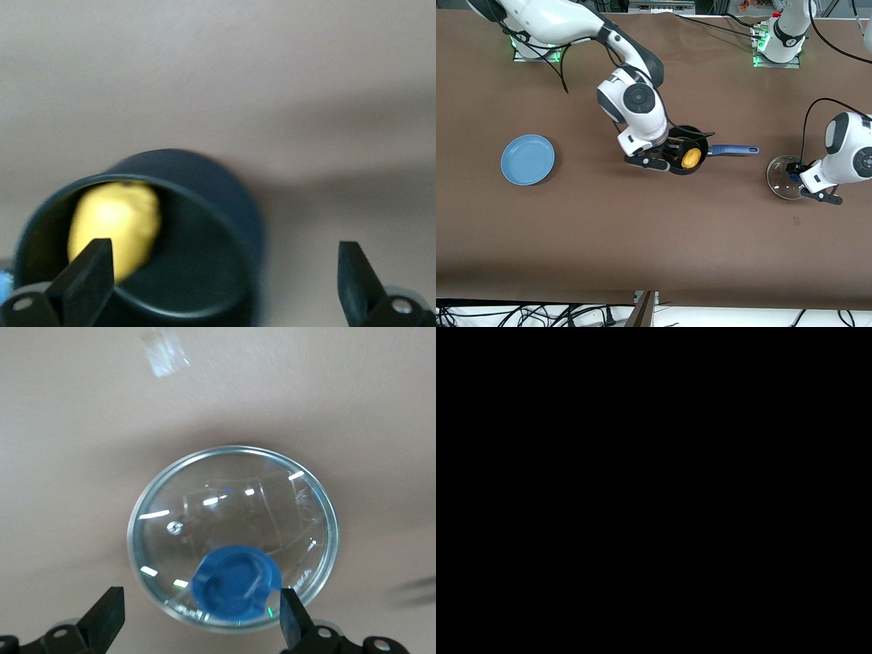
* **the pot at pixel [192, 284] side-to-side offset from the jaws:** left: 4.0 cm
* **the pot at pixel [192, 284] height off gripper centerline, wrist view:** down: 10.9 cm
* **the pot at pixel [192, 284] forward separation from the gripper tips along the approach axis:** 15.1 cm
